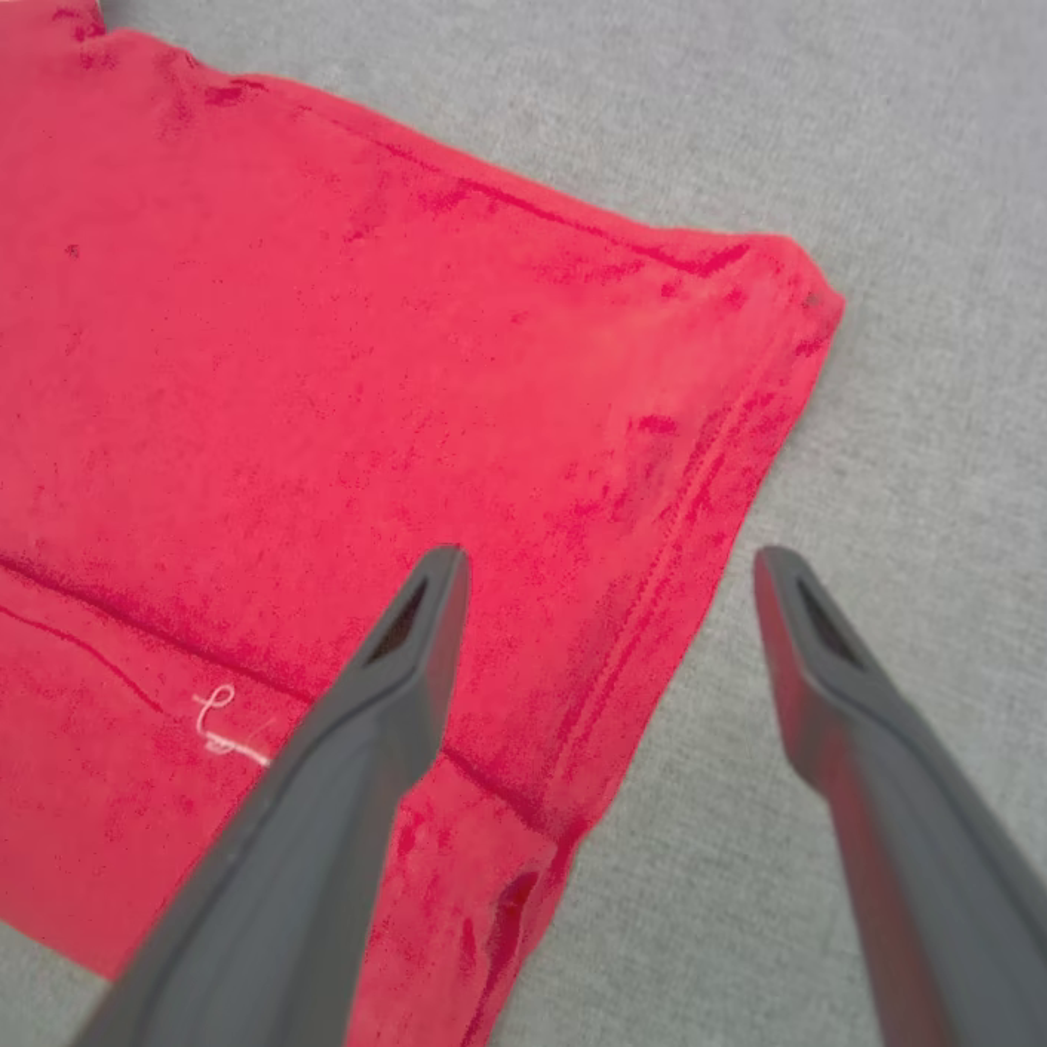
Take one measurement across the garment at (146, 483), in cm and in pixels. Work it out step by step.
True span ≈ 26.1 cm
Endpoints: (0, 914), (282, 82)
Span in the image = √((282 - 0)² + (914 - 82)²) = 878 px
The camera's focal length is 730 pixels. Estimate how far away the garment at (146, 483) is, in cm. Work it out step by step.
Depth = focal length · true span / span in the image = 730 · 26.1 / 878 = 21.7 cm
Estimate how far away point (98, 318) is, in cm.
21.7
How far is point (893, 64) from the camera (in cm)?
26.3
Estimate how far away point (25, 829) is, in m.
0.183
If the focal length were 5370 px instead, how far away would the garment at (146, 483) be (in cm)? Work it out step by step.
Depth = focal length · true span / span in the image = 5370 · 26.1 / 878 = 159.6 cm
